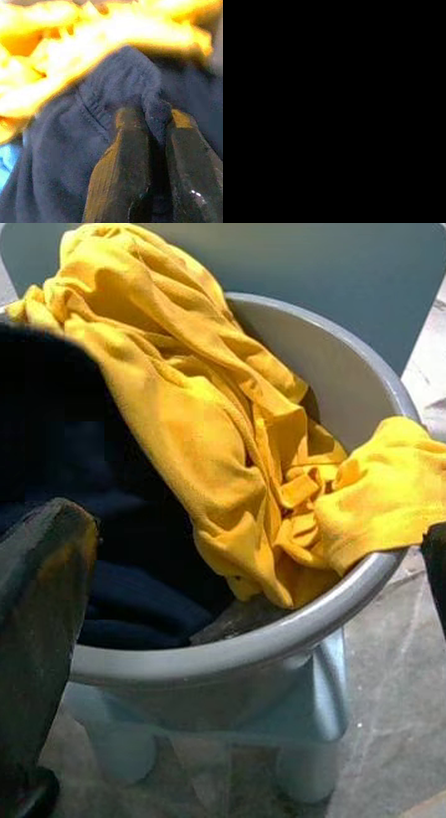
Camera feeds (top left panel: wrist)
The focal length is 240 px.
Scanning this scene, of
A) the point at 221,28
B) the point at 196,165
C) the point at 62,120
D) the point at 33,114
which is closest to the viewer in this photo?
the point at 196,165

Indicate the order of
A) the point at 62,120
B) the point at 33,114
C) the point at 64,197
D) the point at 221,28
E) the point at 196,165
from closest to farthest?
the point at 196,165 < the point at 64,197 < the point at 62,120 < the point at 33,114 < the point at 221,28

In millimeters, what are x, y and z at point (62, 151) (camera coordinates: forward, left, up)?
(126, 25, -20)

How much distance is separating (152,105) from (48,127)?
7.3 centimetres

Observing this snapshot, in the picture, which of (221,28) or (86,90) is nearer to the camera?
(86,90)

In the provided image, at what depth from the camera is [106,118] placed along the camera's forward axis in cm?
12.2

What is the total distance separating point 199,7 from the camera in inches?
9.50

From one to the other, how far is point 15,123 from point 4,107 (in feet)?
0.05

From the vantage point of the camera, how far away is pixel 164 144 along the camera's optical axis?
2.96 inches

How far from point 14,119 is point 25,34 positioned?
0.242 feet

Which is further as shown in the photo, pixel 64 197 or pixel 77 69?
pixel 77 69

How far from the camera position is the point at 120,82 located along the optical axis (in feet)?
0.40

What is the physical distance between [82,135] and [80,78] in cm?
4.9

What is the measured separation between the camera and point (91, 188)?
64 millimetres

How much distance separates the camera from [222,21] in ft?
0.82

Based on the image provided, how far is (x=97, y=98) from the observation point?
5.13 inches

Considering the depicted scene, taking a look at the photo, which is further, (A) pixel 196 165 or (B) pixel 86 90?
(B) pixel 86 90

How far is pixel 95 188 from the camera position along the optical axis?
0.206ft

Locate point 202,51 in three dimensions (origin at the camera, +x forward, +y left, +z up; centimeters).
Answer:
(19.9, -8.1, 5.3)

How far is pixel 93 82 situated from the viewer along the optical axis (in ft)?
0.45

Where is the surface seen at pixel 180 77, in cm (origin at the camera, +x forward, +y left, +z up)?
(17.4, -5.3, 2.5)

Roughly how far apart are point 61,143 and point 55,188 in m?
0.02

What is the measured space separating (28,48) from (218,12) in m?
0.20
